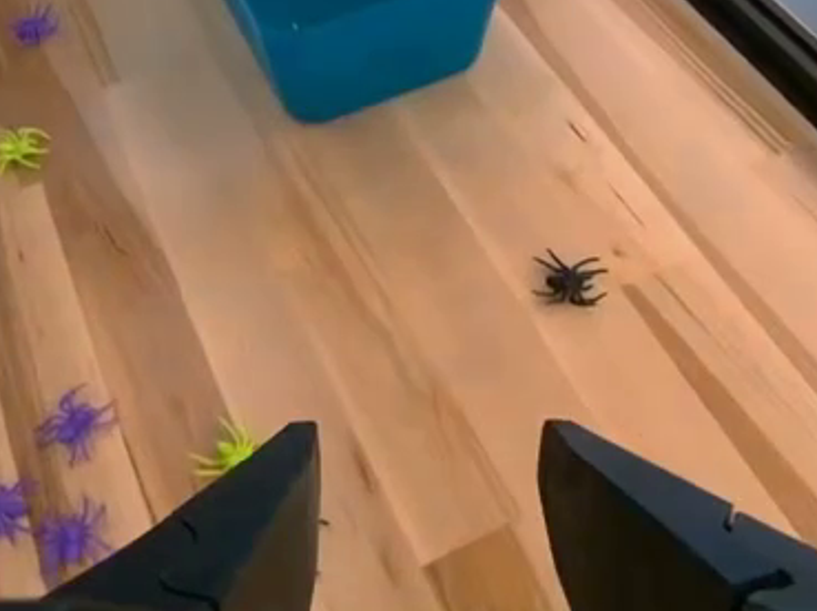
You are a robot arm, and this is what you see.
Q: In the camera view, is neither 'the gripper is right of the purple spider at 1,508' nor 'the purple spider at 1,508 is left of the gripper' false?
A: yes
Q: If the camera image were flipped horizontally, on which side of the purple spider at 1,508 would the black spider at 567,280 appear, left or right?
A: left
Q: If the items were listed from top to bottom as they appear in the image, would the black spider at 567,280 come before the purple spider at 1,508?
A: yes
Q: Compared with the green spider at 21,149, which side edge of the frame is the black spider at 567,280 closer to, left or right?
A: right
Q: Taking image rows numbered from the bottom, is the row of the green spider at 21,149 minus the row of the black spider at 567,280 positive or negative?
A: positive
